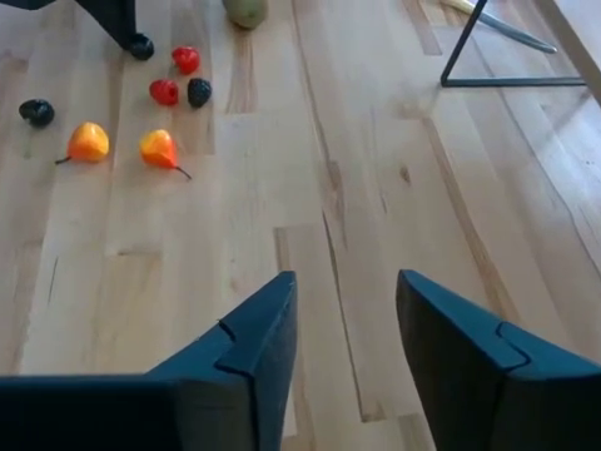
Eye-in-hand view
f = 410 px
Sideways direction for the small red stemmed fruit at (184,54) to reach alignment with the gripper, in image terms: right.
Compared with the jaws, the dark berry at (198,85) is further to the left in the image.
